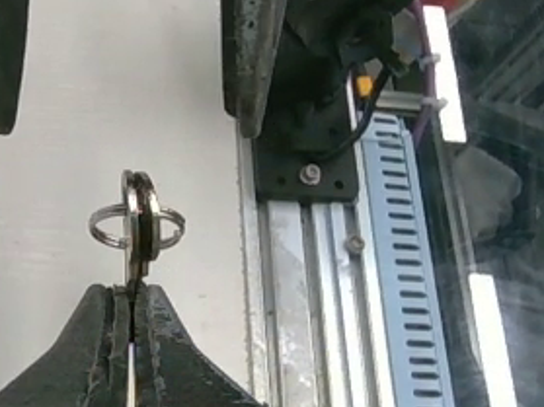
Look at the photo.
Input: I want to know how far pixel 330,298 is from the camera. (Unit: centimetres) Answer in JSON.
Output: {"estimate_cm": 49.8}
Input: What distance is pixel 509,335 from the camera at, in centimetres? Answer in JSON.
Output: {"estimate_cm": 52.4}
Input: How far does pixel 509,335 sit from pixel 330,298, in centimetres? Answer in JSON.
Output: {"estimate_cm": 12.0}
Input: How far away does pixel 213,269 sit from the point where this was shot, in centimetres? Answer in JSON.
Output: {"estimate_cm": 48.0}
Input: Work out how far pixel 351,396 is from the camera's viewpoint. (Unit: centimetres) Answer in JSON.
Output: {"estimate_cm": 47.5}
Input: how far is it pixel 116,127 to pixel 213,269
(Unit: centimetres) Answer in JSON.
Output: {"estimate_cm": 11.5}
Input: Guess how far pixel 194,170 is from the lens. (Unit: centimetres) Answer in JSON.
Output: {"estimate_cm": 50.5}
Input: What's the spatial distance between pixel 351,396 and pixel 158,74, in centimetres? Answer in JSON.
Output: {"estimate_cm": 24.7}
